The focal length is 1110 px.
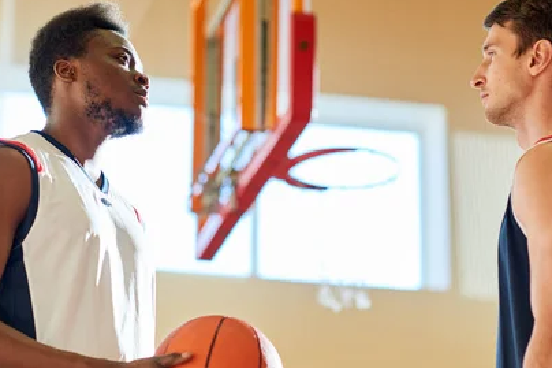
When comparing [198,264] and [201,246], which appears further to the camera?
[198,264]

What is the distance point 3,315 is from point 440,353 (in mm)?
3676

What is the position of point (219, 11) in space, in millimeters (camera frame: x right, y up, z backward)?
(-217, 660, -4260)

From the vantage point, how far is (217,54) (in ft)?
14.2

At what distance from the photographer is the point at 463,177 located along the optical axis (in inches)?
234

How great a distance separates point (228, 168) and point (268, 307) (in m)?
1.69

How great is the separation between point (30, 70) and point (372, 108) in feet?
10.6

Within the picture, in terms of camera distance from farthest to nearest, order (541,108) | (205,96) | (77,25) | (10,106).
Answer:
(10,106)
(205,96)
(77,25)
(541,108)

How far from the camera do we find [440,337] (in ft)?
18.6

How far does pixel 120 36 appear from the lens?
2.96 m

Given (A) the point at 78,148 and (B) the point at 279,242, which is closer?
(A) the point at 78,148

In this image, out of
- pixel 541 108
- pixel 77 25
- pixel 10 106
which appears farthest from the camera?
pixel 10 106

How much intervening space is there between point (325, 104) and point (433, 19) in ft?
2.81

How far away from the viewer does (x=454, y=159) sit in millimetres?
5956

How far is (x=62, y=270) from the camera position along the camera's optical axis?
2321 millimetres

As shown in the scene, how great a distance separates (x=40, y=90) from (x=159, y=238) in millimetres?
2589

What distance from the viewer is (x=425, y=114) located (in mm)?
6028

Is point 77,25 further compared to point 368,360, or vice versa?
point 368,360

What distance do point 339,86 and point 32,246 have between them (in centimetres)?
376

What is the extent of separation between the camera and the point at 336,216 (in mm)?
5671

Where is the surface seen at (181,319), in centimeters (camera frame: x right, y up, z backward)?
(-46, -65, -535)

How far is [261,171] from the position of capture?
12.0 ft

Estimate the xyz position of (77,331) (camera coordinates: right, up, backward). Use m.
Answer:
(-0.41, -0.31, -2.30)
